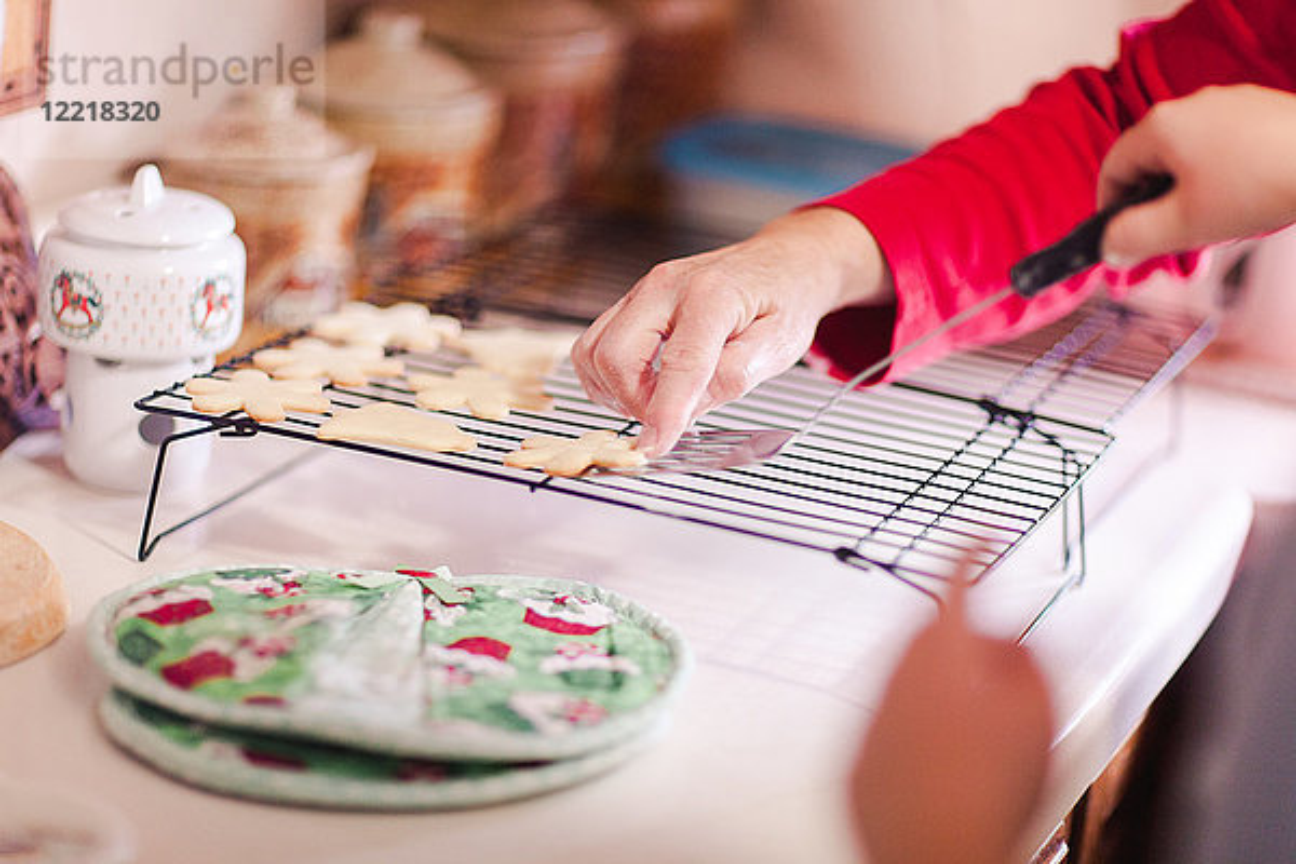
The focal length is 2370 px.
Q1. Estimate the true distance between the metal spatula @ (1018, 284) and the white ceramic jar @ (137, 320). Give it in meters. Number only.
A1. 0.381

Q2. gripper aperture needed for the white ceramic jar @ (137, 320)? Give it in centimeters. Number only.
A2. 8.3

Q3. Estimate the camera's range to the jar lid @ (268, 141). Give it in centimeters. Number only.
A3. 117.6

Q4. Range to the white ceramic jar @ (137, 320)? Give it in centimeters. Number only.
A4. 99.8

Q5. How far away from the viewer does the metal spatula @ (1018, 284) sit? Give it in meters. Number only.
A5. 1.041

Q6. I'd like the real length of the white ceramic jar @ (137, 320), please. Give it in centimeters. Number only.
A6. 13.3

